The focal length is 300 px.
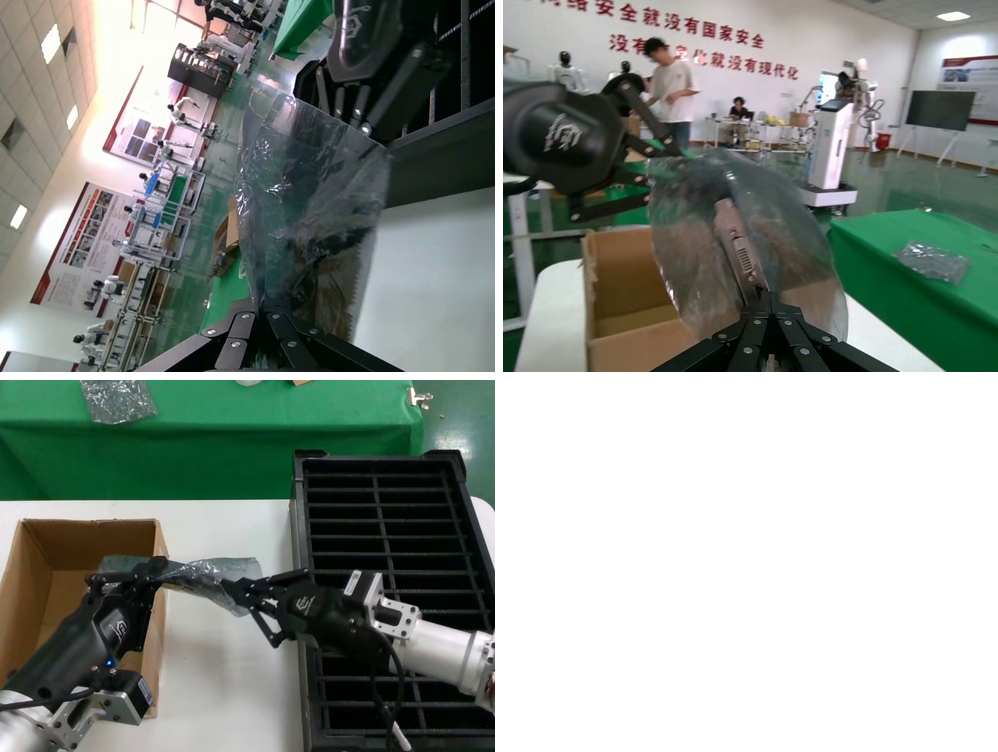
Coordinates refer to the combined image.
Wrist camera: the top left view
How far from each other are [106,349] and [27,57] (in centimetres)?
519.0

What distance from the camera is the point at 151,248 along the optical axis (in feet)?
21.090

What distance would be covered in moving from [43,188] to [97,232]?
1.515 metres

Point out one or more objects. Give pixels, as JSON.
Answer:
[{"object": "bag", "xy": [309, 202]}]

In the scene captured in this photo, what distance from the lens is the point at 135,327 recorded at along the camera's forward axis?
600.1 cm

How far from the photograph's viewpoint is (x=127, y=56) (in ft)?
26.426

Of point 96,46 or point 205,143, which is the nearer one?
point 96,46

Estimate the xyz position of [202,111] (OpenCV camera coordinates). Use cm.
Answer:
(-117.0, -201.9, 838.0)

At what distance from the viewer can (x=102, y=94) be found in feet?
25.118

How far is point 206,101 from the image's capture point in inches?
335.40

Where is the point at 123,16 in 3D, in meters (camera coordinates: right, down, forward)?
(-3.123, -4.286, 7.687)

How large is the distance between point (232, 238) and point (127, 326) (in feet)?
20.300

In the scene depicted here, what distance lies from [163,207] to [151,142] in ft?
7.118

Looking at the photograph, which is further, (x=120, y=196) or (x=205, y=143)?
(x=205, y=143)

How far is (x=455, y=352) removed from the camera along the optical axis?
1.197 ft

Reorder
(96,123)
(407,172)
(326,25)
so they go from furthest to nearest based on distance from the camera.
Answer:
(96,123) > (326,25) > (407,172)

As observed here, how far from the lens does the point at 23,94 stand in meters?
4.824

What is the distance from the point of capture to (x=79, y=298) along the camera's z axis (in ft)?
22.004
